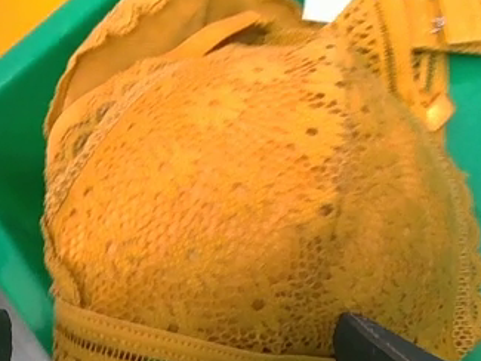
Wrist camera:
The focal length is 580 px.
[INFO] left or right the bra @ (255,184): right
